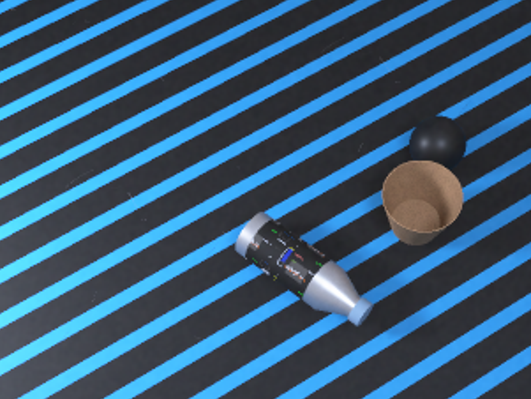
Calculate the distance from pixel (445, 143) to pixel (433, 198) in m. Approximately 0.07 m
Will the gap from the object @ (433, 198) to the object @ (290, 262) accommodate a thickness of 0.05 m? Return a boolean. True
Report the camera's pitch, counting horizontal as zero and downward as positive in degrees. Approximately 62 degrees
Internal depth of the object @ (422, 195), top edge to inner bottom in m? Approximately 0.06 m
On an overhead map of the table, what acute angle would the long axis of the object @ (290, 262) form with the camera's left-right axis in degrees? Approximately 39 degrees
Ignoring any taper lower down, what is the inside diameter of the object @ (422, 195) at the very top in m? Approximately 0.09 m
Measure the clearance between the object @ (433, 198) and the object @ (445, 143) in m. Approximately 0.02 m
